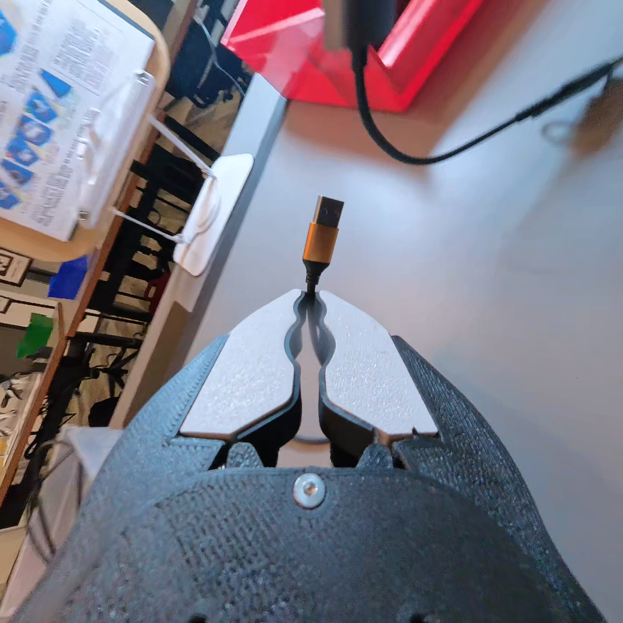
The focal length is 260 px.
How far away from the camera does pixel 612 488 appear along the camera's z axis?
114 millimetres

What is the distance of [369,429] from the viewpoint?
0.065 meters

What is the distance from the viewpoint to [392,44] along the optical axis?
0.206 m

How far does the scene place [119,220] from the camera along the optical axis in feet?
4.238

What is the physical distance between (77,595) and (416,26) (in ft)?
1.041

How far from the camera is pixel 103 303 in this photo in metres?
1.463

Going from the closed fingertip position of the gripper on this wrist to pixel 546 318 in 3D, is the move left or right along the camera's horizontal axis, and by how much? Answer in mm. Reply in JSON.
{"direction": "right", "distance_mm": 129}

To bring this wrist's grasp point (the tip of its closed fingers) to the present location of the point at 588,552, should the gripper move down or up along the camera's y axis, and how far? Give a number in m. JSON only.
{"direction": "down", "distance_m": 0.114}

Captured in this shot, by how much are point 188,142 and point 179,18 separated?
558 millimetres

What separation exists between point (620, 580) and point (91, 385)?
14.510 ft

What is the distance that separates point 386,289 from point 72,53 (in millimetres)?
463

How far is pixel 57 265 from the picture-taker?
216.0 centimetres

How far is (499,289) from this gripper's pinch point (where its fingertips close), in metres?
0.118

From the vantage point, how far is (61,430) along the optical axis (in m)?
0.346

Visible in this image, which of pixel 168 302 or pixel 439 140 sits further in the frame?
pixel 168 302

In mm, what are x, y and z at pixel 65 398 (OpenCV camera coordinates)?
(-1325, 469, 1406)

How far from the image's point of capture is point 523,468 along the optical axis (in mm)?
133

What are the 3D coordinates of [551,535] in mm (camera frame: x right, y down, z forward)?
(112, 104, 122)

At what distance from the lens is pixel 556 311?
142 millimetres

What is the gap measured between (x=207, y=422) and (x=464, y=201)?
0.705 feet

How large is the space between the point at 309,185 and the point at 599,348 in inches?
11.48

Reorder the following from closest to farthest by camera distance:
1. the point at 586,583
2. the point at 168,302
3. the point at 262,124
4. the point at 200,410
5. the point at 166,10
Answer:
1. the point at 200,410
2. the point at 586,583
3. the point at 262,124
4. the point at 168,302
5. the point at 166,10

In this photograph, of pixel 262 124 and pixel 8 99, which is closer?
pixel 8 99

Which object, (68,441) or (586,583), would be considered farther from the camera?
(68,441)

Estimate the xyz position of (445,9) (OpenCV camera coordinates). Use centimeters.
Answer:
(10.1, -22.6, 19.6)

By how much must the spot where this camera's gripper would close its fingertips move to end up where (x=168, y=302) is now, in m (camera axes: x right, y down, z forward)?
(-0.276, -0.008, 0.363)

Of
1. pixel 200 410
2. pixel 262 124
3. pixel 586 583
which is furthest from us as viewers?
pixel 262 124
